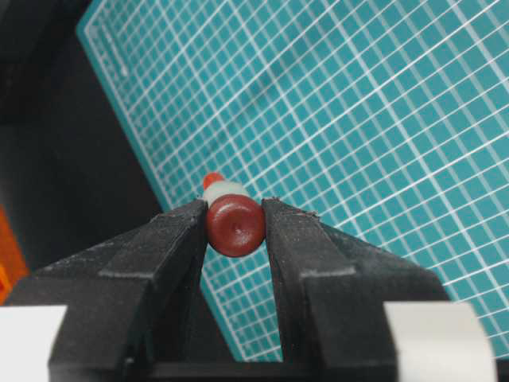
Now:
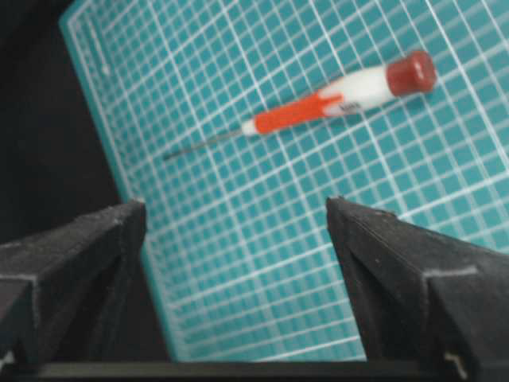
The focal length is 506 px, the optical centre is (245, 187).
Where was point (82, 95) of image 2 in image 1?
[106, 98]
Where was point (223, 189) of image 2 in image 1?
[248, 173]
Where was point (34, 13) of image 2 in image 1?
[51, 25]
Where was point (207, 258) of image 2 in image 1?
hidden
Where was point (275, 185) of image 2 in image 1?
[296, 164]
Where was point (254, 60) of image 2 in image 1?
[262, 44]
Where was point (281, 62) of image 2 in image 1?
[288, 42]
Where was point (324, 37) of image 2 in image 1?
[326, 12]
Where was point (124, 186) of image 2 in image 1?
[155, 181]
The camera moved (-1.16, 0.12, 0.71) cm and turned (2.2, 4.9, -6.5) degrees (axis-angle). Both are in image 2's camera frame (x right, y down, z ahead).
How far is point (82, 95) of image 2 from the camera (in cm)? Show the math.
In image 1: (106, 98)
Lens distortion: small
With the camera's turn undone = (106, 98) rotated by (-2.2, -4.9, 6.5) degrees = (70, 98)
Shift in x = 70 − 82 = -12 px
Pixels from centre = 70 − 245 = -175 px
Depth = (focal length × move right − pixels from centre × move ahead) ÷ shift = (506 × (-1.16) − (-175) × 0.71) ÷ (-12) = (-586.96 − (-124.25)) ÷ (-12) = -462.71 ÷ (-12) = 38.6 cm
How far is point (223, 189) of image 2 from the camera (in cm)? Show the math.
In image 1: (248, 173)
Lens distortion: small
With the camera's turn undone = (248, 173) rotated by (-2.2, -4.9, 6.5) degrees = (205, 190)
Shift in x = 205 − 223 = -18 px
Pixels from centre = 205 − 245 = -40 px
Depth = (focal length × move right − pixels from centre × move ahead) ÷ shift = (506 × (-1.16) − (-40) × 0.71) ÷ (-18) = (-586.96 − (-28.4)) ÷ (-18) = -558.56 ÷ (-18) = 31.0 cm
